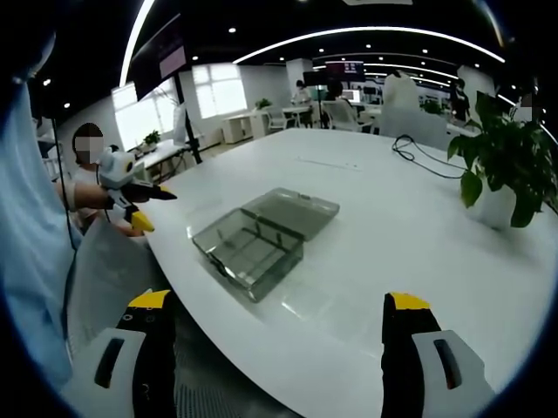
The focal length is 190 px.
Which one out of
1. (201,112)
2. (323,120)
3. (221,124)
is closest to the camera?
(323,120)

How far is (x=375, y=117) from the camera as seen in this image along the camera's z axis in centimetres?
207.8

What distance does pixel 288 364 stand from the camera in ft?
0.515

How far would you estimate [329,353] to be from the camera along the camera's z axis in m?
0.161

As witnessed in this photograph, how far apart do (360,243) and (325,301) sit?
12.6 centimetres

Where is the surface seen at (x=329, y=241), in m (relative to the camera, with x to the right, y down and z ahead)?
(0.086, 0.049, 0.312)

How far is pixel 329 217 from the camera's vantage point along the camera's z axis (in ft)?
1.045

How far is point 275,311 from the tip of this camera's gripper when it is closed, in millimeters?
117

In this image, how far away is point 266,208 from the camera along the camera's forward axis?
1.239ft

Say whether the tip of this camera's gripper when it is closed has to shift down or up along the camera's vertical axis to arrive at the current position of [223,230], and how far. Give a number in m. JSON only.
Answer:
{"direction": "up", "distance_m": 0.029}

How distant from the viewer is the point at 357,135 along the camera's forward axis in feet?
3.111

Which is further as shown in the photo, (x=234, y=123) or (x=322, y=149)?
(x=234, y=123)

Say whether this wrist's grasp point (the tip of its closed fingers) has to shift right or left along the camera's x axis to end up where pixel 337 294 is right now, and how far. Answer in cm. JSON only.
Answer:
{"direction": "right", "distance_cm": 7.5}

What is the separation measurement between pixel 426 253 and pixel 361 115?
96.98 inches

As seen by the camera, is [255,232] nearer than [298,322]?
No

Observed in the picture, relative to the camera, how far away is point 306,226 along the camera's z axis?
0.311m

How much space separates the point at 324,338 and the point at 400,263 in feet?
0.549

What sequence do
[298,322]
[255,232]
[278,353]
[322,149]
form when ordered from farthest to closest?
[322,149], [255,232], [298,322], [278,353]

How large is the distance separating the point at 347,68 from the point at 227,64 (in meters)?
3.905

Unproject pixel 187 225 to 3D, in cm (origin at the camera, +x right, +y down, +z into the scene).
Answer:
(-22.5, 3.1, 41.5)

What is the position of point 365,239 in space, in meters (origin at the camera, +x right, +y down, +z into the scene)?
(0.153, 0.045, 0.300)

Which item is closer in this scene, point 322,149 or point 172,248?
point 172,248

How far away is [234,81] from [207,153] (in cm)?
249.1

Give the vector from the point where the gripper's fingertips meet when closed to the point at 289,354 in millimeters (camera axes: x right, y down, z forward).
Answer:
(7, 102, 42)

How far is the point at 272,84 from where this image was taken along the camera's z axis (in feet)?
16.650

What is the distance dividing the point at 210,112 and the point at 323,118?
2.980 metres

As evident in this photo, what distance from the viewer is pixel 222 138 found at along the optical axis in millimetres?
4719
